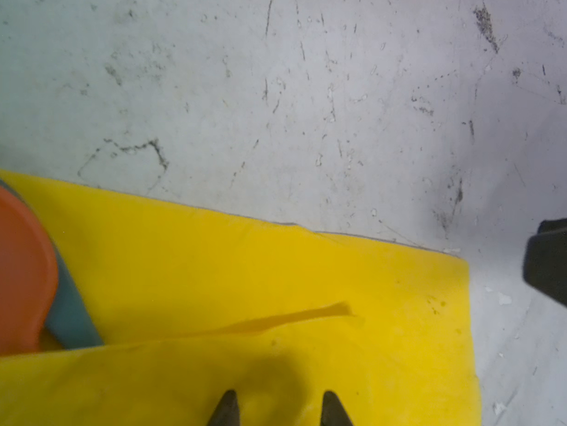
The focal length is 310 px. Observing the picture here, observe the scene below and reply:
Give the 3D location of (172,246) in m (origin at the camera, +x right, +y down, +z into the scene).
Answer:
(-0.035, 0.010, 0.097)

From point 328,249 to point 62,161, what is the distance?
3.57 inches

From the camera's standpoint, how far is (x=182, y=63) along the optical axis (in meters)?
0.114

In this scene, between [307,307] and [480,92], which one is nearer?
[307,307]

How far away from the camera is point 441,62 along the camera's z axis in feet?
0.556

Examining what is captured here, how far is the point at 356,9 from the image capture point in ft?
0.503

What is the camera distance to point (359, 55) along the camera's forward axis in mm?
148

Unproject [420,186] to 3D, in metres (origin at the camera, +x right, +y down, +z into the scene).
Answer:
(0.063, -0.011, 0.145)

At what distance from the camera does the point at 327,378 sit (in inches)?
4.12

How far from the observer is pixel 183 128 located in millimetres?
109

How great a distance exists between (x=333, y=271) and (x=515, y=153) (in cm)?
13.8

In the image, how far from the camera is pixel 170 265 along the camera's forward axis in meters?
0.095

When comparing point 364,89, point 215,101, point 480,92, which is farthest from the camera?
point 480,92

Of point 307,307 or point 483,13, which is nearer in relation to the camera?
point 307,307

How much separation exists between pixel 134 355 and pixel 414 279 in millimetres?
107

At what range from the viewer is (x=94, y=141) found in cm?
9.8

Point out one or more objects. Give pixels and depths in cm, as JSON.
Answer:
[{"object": "folded napkin", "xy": [279, 272], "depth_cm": 10.9}]

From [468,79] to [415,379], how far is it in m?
0.149
